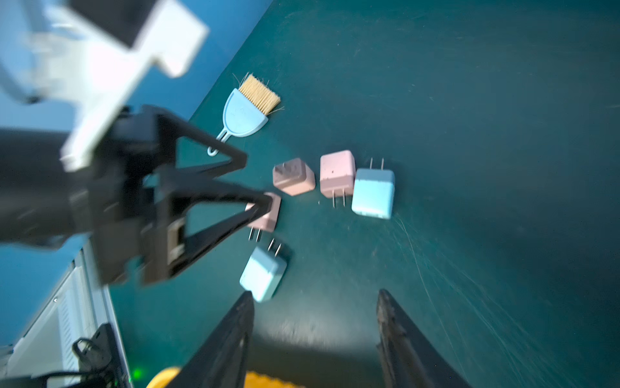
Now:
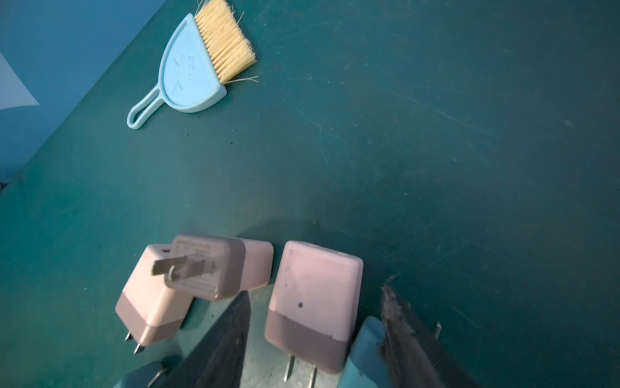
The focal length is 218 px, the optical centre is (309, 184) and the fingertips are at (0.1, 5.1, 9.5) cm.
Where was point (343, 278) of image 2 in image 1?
[346, 156]
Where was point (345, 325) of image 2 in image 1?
[351, 170]
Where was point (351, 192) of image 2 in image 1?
[342, 136]
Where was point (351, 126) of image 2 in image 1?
[335, 113]
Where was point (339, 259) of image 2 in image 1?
[342, 152]
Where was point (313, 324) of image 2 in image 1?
[339, 175]
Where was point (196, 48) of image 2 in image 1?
[244, 103]
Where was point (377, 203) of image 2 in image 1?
[354, 136]
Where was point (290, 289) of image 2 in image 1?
[327, 169]
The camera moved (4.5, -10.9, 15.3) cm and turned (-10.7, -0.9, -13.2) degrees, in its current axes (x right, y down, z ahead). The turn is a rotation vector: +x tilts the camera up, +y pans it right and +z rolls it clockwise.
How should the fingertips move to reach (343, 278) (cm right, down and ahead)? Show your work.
Match in image 1: (346, 156)
Lens distortion: small
Corrected for the turn = (346, 156) rotated by (10.7, 0.9, 13.2) degrees = (361, 124)
Parallax in y = 124 - 278 = -154 px
Pixels from centre = 124 - 184 = -60 px
Depth = (focal length * move down - pixels from centre * move ahead) / parallax = (218 * (-10.9) - (-60) * 15.3) / (-154) = (-2376.2 - (-918)) / (-154) = -1458.2 / (-154) = 9.5 cm
Right of the camera: about 1.5 cm
Down from the camera: about 3.8 cm
Offset = (right, down, depth) - fingertips = (1.5, 3.8, 9.5) - (0.1, 5.1, 9.5) = (1.4, -1.3, 0.0) cm
If I closed now, would that point be between the fingertips? maybe
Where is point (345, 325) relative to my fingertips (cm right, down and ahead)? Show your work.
Match in image 1: (351, 170)
Lens distortion: small
Corrected for the turn = (351, 170) rotated by (10.7, 0.9, 13.2) degrees = (363, 139)
Parallax in y = 139 - 325 = -186 px
Pixels from centre = 139 - 184 = -45 px
Depth = (focal length * move down - pixels from centre * move ahead) / parallax = (218 * (-10.9) - (-45) * 15.3) / (-186) = (-2376.2 - (-688.5)) / (-186) = -1687.7 / (-186) = 9.1 cm
Right of the camera: about 1.5 cm
Down from the camera: about 5.5 cm
Offset = (right, down, depth) - fingertips = (1.5, 5.5, 9.1) - (0.1, 5.1, 9.5) = (1.4, 0.4, -0.4) cm
If I closed now, would that point be between the fingertips? yes
